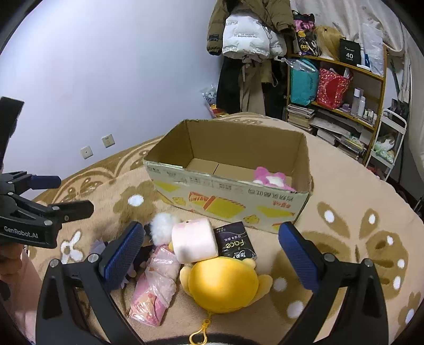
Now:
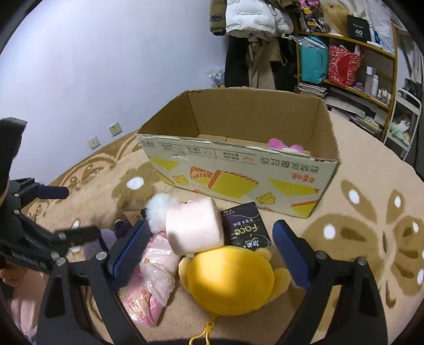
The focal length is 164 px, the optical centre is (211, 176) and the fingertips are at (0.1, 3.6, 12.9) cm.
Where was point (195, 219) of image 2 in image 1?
[196, 236]
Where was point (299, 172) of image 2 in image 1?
[278, 200]
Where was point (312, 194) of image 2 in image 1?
[289, 217]
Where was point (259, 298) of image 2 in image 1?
[246, 299]
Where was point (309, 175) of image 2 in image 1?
[286, 203]
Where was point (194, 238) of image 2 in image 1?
[195, 251]
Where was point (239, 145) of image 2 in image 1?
[232, 179]
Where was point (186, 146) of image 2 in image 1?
[188, 176]
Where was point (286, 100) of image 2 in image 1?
[274, 134]
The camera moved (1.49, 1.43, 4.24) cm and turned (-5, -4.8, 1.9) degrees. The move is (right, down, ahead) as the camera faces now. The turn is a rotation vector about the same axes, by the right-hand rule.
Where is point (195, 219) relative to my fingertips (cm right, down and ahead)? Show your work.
In image 1: (196, 236)
Lens distortion: small
Without the rotation = (196, 236) rotated by (5, 4.8, -1.9) degrees = (212, 220)
Disparity in x = 212 − 195 = 17 px
Pixels from centre = 212 − 211 = 1 px
Depth = (focal length × move right − pixels from centre × move ahead) / disparity = (164 × 1.49 − 1 × 4.24) / 17 = (244.36 − 4.24) / 17 = 240.12 / 17 = 14.1 cm
Right of the camera ≈ -1.4 cm
Down from the camera ≈ 3.9 cm
Offset = (right, down, depth) − fingertips = (-1.4, 3.9, 14.1) − (0.1, 3.6, 12.9) = (-1.5, 0.3, 1.2) cm
Would closing now pinch that exact spot? maybe
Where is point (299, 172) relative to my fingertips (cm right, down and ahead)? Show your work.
In image 1: (278, 200)
Lens distortion: too large to triangulate
Estimated depth ≈ 13.7 cm
Right of the camera ≈ 8.2 cm
Down from the camera ≈ -0.4 cm
Offset = (right, down, depth) − fingertips = (8.2, -0.4, 13.7) − (0.1, 3.6, 12.9) = (8.1, -4.0, 0.8) cm
Would closing now pinch that exact spot? no
